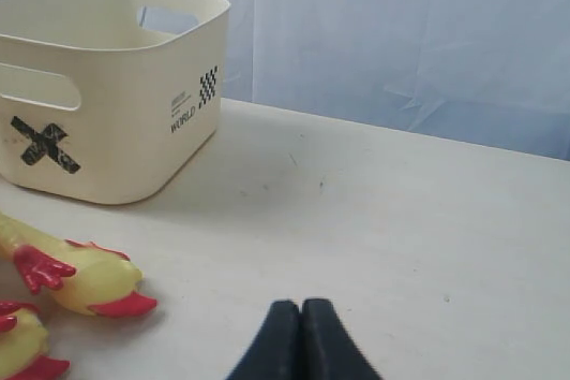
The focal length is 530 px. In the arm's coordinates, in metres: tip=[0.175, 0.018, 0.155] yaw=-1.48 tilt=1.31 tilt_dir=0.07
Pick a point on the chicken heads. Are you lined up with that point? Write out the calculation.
Chicken heads: at (81, 280)
Going straight down, the gripper lands: below the picture
Error right in the picture ~ -0.117 m
Error up in the picture ~ 0.157 m
Picture right, in the arm's axes = (cos(yaw), sin(yaw)) = (cos(-1.48), sin(-1.48)) = (0.091, -0.996)
Picture up, in the arm's axes = (-sin(yaw), cos(yaw)) = (0.996, 0.091)
Move = error right * picture right + error up * picture up = -0.117 * (0.091, -0.996) + 0.157 * (0.996, 0.091) = (0.146, 0.131) m
Target = tip + move = (0.175, 0.018) + (0.146, 0.131) = (0.321, 0.149) m
Length of the move = sqrt(0.146**2 + 0.131**2) = 0.196 m
Lined up (within 0.02 m)? 0.196 >= 0.02, so no
